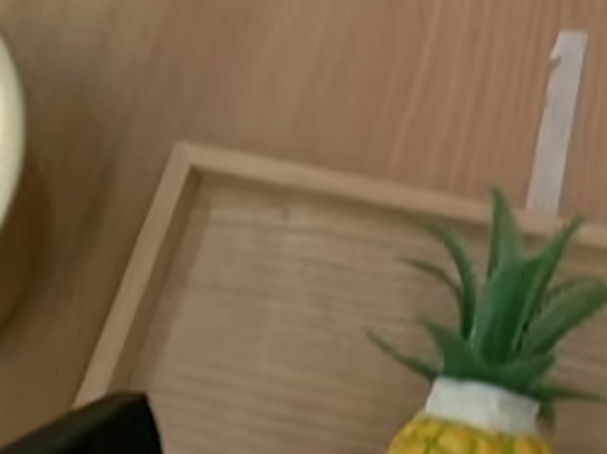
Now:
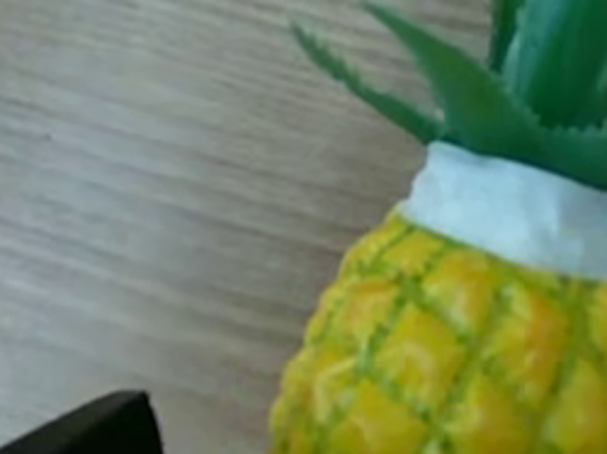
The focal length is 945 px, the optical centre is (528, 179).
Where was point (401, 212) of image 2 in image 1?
[423, 412]
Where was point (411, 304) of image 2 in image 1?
[433, 449]
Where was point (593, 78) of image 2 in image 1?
[509, 343]
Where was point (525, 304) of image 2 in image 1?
[484, 445]
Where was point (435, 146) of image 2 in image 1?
[438, 379]
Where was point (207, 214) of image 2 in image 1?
[304, 436]
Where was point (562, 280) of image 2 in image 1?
[500, 435]
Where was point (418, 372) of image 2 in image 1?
out of view
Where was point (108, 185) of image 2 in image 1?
[248, 423]
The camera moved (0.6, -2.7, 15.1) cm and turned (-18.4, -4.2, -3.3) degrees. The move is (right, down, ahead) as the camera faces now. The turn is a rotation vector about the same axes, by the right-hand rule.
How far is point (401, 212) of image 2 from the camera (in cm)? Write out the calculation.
Same point in image 1: (423, 412)
Lens distortion: small
Corrected for the turn = (423, 412) rotated by (18.4, 4.2, 3.3) degrees = (491, 99)
Disparity in y = 99 - 212 = -113 px
Pixels from centre = 99 - 179 = -80 px
Depth = (focal length * move down - pixels from centre * move ahead) / disparity = (945 * (-2.7) - (-80) * 15.1) / (-113) = (-2551.5 - (-1208)) / (-113) = -1343.5 / (-113) = 11.9 cm
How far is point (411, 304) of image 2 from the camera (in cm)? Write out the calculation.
Same point in image 1: (433, 449)
Lens distortion: small
Corrected for the turn = (433, 449) rotated by (18.4, 4.2, 3.3) degrees = (499, 134)
Disparity in y = 134 - 304 = -170 px
Pixels from centre = 134 - 179 = -45 px
Depth = (focal length * move down - pixels from centre * move ahead) / disparity = (945 * (-2.7) - (-45) * 15.1) / (-170) = (-2551.5 - (-679.5)) / (-170) = -1872 / (-170) = 11.0 cm
